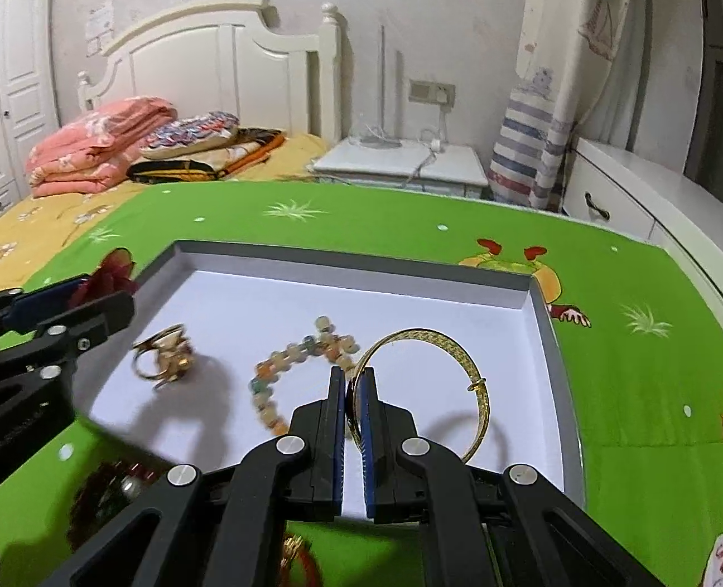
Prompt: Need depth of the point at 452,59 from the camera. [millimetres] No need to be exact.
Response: 1038

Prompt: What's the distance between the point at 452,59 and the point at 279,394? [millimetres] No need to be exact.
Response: 1319

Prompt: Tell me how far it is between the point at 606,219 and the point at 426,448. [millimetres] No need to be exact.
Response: 704

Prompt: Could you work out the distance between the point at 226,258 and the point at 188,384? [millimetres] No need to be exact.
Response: 117

